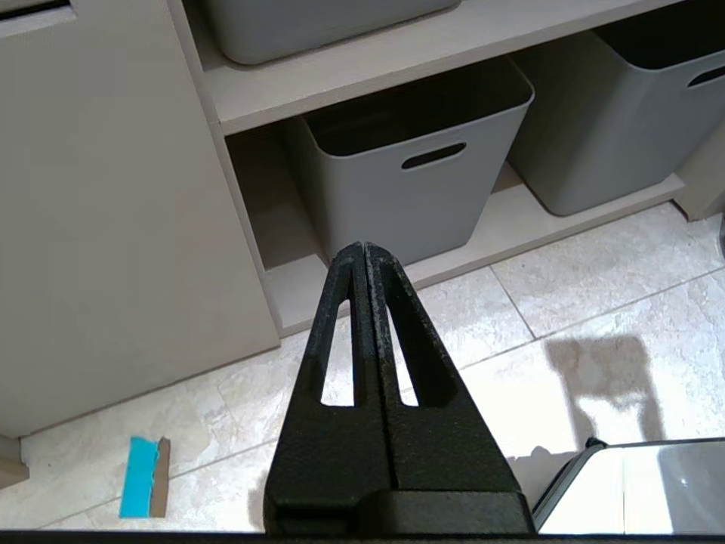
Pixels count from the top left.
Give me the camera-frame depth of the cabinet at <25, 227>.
37.6 cm
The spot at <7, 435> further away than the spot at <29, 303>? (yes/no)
Yes
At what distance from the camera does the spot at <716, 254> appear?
85.8 cm
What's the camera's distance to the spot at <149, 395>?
70.7 cm
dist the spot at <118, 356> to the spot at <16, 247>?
23.5 cm
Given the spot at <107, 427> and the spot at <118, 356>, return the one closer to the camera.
The spot at <118, 356>
